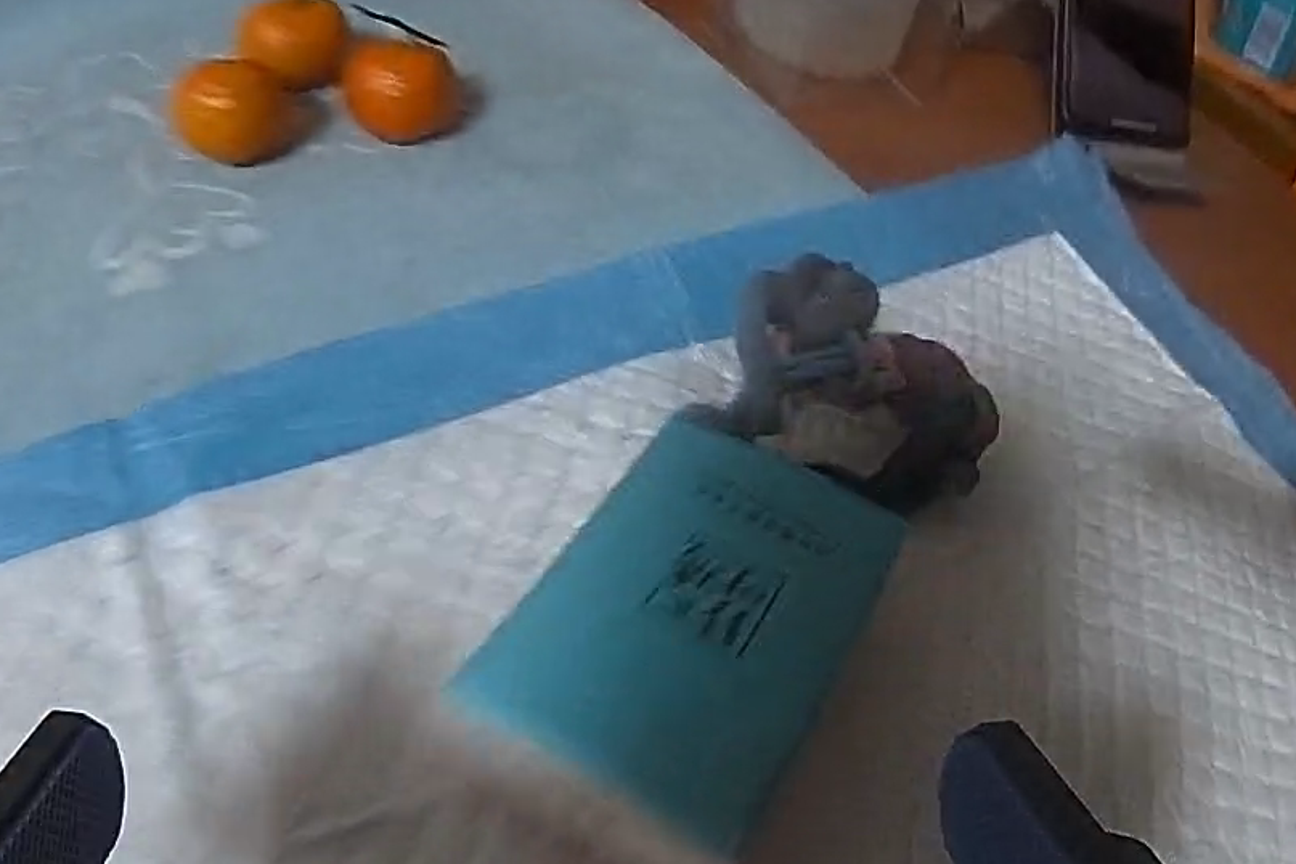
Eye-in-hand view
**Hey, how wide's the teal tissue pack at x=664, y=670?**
~4.7 cm

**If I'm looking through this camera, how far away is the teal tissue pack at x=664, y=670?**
~14.4 cm

